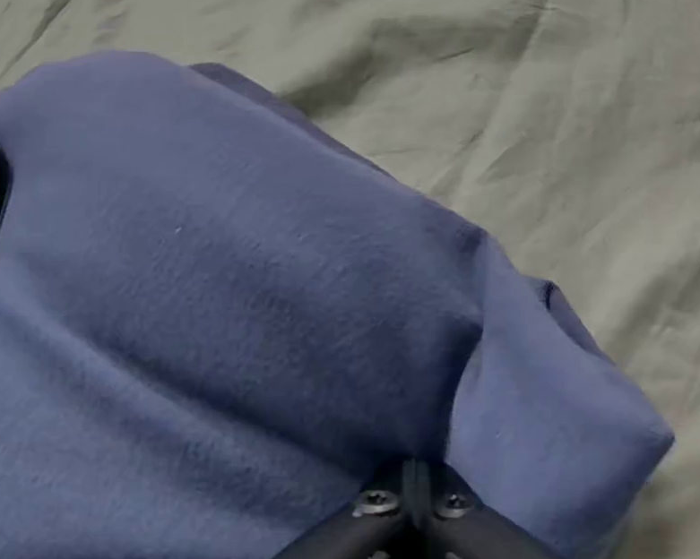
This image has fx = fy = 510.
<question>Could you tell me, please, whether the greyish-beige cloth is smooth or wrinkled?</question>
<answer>It is wrinkled.</answer>
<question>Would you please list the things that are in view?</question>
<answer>A blue piece of fabric, a greyish-beige cloth and a black gripper with screws.</answer>
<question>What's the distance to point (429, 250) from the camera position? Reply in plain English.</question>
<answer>That's 11.5 cm.</answer>
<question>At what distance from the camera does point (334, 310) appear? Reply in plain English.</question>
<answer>I'd say 10.8 cm.</answer>
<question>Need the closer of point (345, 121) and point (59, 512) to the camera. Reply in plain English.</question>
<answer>Point (59, 512) is nearer.</answer>
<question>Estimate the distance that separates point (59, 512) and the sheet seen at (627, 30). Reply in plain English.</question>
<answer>I get 23.0 cm.</answer>
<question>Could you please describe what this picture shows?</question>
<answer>A dark gripper is at the bottom edge of the view, against a piece of blue fabric that lies on a wrinkled, greyish-beige cloth.</answer>
